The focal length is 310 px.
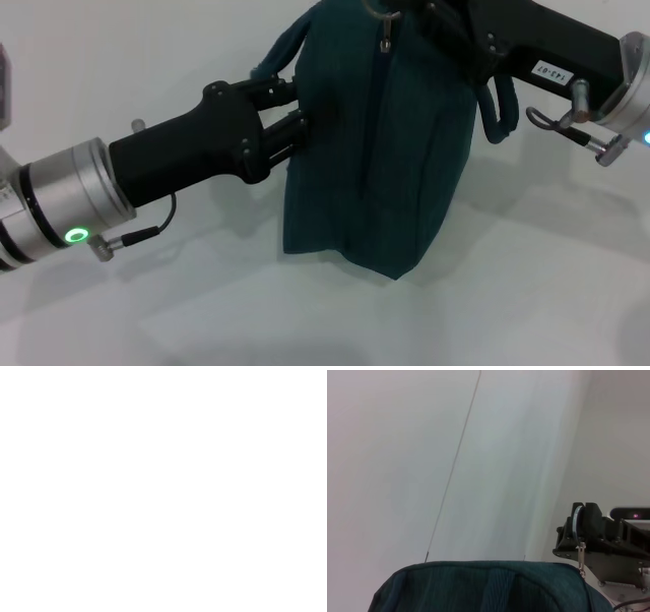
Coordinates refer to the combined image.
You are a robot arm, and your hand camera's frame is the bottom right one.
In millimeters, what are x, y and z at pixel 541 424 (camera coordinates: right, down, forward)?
(185, -227, 1024)

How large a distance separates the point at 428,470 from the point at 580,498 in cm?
104.2

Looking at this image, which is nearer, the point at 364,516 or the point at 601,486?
the point at 364,516

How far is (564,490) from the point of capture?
4.820 ft

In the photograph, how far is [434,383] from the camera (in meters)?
0.521

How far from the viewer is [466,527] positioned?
0.750m

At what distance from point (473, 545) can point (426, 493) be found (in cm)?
27.7

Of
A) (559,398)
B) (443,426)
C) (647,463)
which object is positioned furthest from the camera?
(647,463)

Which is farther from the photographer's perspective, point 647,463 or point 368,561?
point 647,463

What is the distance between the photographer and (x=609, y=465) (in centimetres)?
141.0

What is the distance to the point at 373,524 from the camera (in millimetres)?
478

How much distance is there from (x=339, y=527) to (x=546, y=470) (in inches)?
35.85

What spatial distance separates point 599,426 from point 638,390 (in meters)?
0.222

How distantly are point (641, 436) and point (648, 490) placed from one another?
0.241 metres

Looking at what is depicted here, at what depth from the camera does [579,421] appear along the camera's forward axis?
1452 mm

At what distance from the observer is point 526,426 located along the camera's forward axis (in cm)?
92.0

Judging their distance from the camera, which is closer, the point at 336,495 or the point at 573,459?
the point at 336,495

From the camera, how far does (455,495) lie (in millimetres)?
668

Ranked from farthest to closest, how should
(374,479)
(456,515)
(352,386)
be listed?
(456,515) → (374,479) → (352,386)

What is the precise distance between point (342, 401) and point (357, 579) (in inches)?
10.40

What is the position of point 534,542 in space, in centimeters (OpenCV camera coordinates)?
(20.8, 21.2, 129.7)

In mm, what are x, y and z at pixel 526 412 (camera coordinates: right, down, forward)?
(121, -233, 896)

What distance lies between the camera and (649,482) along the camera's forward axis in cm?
135.7
